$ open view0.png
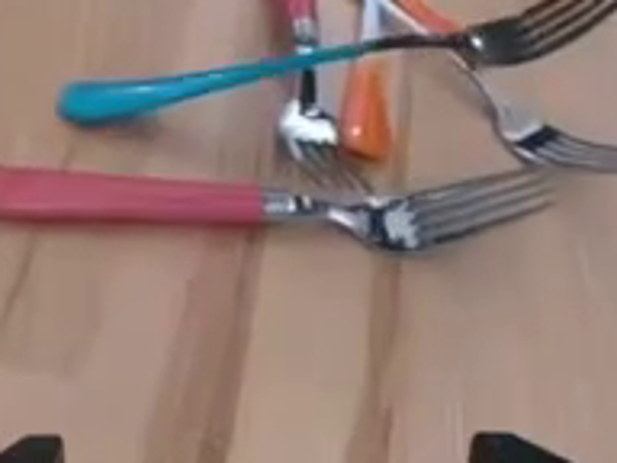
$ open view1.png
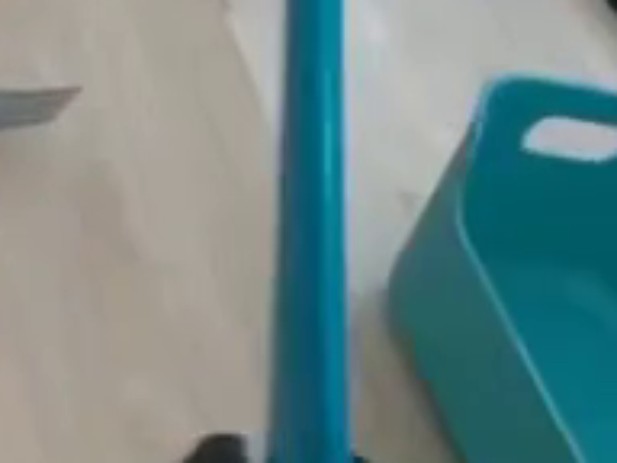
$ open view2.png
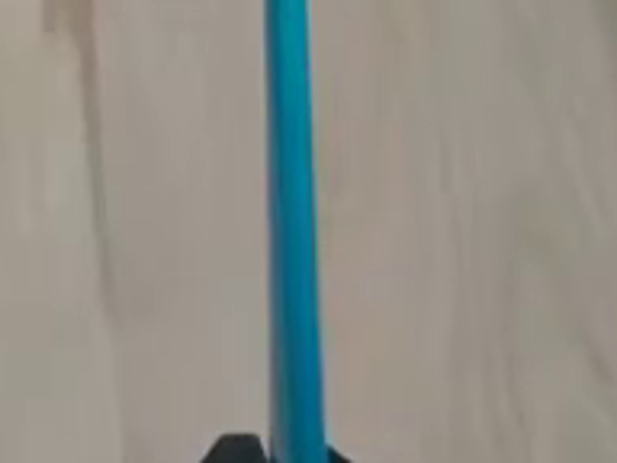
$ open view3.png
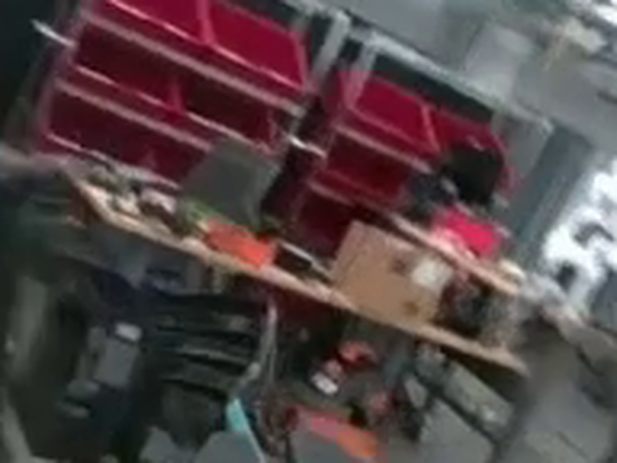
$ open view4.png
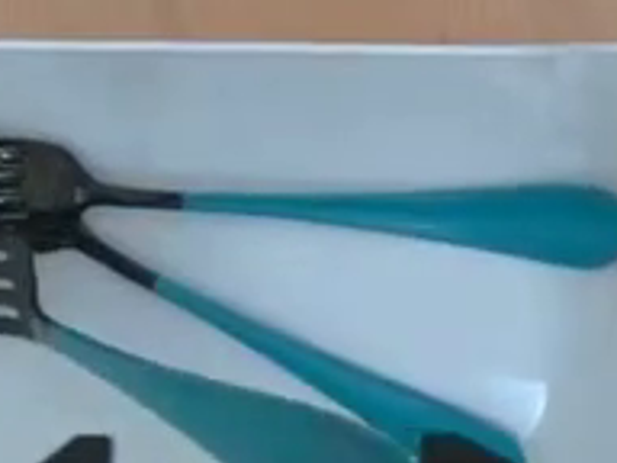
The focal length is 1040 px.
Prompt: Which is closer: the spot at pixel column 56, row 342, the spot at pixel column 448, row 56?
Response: The spot at pixel column 448, row 56.

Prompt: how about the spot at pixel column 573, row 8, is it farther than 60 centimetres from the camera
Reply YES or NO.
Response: NO.

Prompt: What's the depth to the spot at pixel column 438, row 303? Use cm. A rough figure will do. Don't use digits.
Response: Twenty-four centimetres.

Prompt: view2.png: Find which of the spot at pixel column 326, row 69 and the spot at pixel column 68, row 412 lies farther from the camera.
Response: The spot at pixel column 326, row 69.

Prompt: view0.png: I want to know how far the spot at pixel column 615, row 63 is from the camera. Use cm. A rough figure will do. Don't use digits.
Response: Forty-eight centimetres.

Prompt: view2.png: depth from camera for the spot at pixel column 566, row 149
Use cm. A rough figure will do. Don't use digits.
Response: Twenty-eight centimetres.

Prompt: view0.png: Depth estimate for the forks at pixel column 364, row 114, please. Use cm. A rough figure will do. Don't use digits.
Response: Forty centimetres.

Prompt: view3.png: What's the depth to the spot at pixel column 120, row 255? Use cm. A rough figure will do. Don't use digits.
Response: Three hundred seventeen centimetres.

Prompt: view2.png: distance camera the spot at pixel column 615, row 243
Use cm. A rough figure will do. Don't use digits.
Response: Twenty-seven centimetres.

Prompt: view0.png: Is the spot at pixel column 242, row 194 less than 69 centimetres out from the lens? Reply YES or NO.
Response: YES.

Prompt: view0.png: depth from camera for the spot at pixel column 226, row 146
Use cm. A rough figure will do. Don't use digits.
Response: Thirty-seven centimetres.

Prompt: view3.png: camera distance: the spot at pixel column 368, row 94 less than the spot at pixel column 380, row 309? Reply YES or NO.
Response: NO.

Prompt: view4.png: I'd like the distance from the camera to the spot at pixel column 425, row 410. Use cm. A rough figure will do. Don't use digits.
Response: Twenty-four centimetres.

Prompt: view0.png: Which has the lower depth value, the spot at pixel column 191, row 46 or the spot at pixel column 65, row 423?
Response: The spot at pixel column 65, row 423.

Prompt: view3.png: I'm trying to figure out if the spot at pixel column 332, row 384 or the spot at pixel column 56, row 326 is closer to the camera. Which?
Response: The spot at pixel column 56, row 326.

